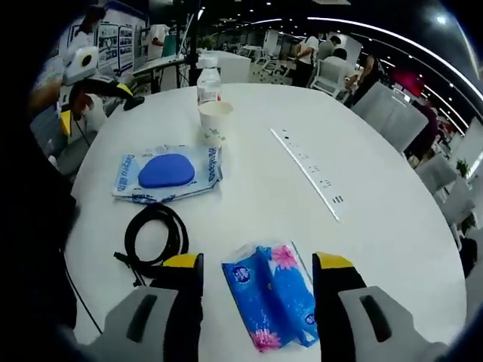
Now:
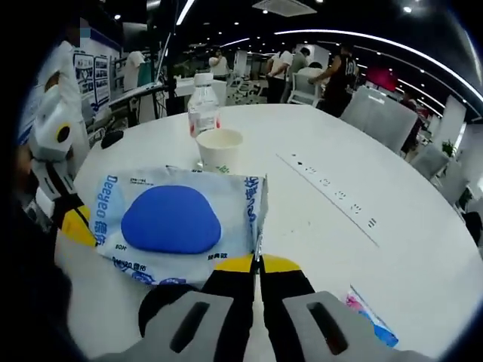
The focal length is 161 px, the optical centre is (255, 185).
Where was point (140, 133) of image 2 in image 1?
[158, 100]
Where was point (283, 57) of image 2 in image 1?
[309, 42]
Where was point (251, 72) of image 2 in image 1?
[281, 52]
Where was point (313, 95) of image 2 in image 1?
[336, 84]
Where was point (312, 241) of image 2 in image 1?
[271, 196]
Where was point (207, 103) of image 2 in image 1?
[210, 81]
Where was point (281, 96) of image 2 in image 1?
[308, 81]
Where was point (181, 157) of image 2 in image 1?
[189, 122]
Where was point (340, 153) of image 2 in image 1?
[333, 137]
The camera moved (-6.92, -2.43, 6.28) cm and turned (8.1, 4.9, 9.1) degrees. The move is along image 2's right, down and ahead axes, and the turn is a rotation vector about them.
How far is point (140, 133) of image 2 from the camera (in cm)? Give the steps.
Match in image 1: (158, 100)
Lens distortion: too large to triangulate
Estimated depth: about 44.1 cm
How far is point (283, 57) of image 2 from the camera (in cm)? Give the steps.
Match in image 1: (309, 42)
Lens distortion: too large to triangulate
Estimated depth: about 207.7 cm
